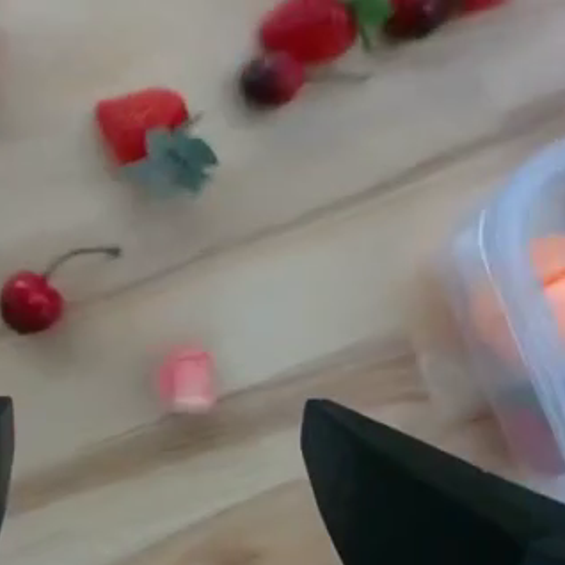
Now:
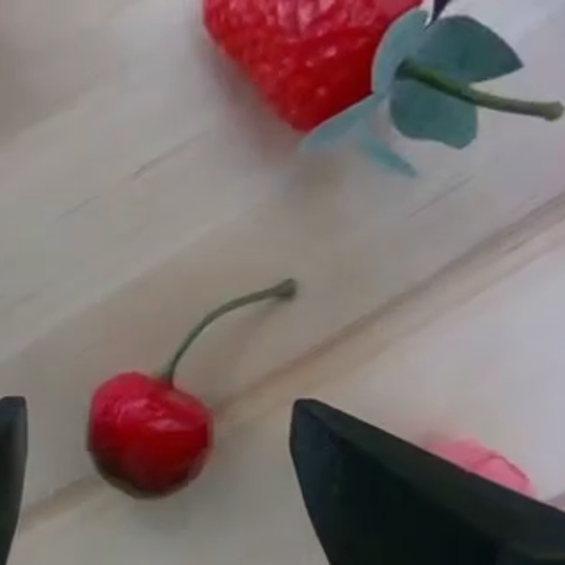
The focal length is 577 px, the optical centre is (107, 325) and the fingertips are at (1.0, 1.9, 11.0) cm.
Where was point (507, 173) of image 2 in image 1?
[224, 217]
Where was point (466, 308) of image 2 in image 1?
[201, 280]
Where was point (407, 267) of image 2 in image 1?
[175, 254]
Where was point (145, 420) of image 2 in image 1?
[29, 295]
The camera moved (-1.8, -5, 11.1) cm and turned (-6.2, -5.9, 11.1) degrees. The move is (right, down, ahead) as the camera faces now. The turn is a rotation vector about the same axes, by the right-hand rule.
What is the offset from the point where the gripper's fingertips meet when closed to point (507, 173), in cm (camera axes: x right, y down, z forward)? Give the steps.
Same point in image 1: (224, 217)
Lens distortion: small
Corrected for the turn = (224, 217) rotated by (6.2, 5.9, -11.1) degrees = (261, 120)
Disparity in x = 261 - 507 = -246 px
Pixels from centre = 261 - 107 = 154 px
Depth = (focal length × move right - pixels from centre × move ahead) / disparity = (577 × (-1.8) - 154 × 11.1) / (-246) = (-1038.6 - 1709.4) / (-246) = -2748 / (-246) = 11.2 cm
Right of the camera = (x - centre x) × depth / focal length = (507 - 107) × 11.2 / 577 = 7.8 cm
Down from the camera = (y - centre y) × depth / focal length = (173 - 325) × 11.2 / 577 = -3.0 cm
Offset = (right, down, depth) - fingertips = (7.8, -3.0, 11.2) - (1.0, 1.9, 11.0) = (6.8, -4.9, 0.2) cm
Between the fingers? no
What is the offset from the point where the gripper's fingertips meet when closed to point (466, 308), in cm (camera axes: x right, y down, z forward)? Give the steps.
Same point in image 1: (201, 280)
Lens distortion: small
Corrected for the turn = (201, 280) rotated by (6.2, 5.9, -11.1) degrees = (248, 191)
Disparity in x = 248 - 466 = -218 px
Pixels from centre = 248 - 107 = 141 px
Depth = (focal length × move right - pixels from centre × move ahead) / disparity = (577 × (-1.8) - 141 × 11.1) / (-218) = (-1038.6 - 1565.1) / (-218) = -2603.7 / (-218) = 11.9 cm
Right of the camera = (x - centre x) × depth / focal length = (466 - 107) × 11.9 / 577 = 7.4 cm
Down from the camera = (y - centre y) × depth / focal length = (308 - 325) × 11.9 / 577 = -0.4 cm
Offset = (right, down, depth) - fingertips = (7.4, -0.4, 11.9) - (1.0, 1.9, 11.0) = (6.4, -2.3, 0.9) cm
Between the fingers? no
